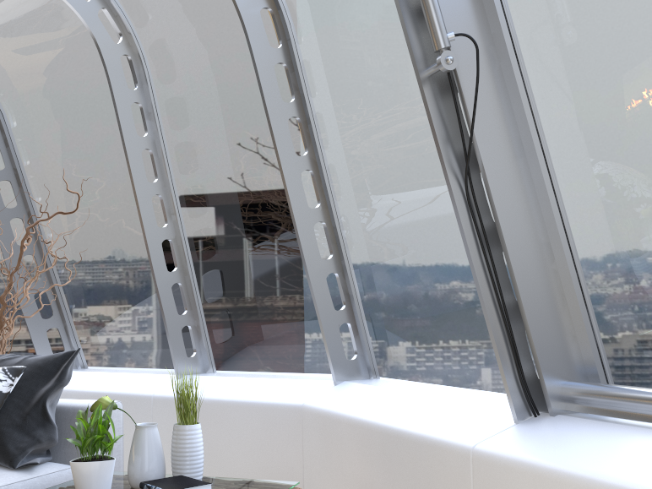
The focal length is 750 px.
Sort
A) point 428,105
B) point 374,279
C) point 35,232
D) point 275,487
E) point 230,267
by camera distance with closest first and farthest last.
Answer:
point 428,105
point 275,487
point 374,279
point 230,267
point 35,232

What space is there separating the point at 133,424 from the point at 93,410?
1845 millimetres

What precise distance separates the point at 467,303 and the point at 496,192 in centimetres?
83

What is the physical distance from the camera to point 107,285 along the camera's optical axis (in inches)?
215

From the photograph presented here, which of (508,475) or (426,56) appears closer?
(508,475)

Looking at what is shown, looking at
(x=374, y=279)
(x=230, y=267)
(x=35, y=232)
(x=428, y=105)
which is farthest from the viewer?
(x=35, y=232)

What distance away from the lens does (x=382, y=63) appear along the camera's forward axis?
3.43 meters

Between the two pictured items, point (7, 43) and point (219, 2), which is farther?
point (7, 43)

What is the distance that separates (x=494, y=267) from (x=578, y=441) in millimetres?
651

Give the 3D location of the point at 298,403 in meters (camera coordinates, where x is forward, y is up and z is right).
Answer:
(4.03, -0.86, -0.15)

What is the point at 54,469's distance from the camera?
339 cm

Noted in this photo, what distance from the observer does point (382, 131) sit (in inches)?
141

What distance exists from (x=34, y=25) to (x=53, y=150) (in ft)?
2.96

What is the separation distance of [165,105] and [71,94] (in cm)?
88

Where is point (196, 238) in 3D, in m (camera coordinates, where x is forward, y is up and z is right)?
(4.88, 0.04, -0.85)

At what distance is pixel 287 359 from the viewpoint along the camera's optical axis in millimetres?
4704

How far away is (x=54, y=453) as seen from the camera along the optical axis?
3.64m

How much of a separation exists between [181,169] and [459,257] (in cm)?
221

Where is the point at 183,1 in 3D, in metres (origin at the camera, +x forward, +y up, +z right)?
(4.39, 1.42, -0.83)

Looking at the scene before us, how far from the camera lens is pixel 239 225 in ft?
15.3

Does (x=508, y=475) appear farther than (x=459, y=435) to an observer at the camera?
No

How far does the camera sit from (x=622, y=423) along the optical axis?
2422 millimetres

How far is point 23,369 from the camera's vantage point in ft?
11.5
